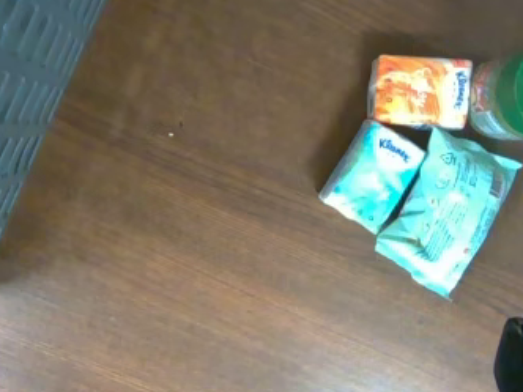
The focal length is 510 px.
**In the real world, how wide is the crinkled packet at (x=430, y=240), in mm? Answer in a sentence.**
I'd estimate 63 mm.

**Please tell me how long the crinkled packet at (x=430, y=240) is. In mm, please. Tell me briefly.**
114 mm.

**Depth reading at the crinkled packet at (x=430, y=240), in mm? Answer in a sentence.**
The camera is 384 mm from the crinkled packet at (x=430, y=240).

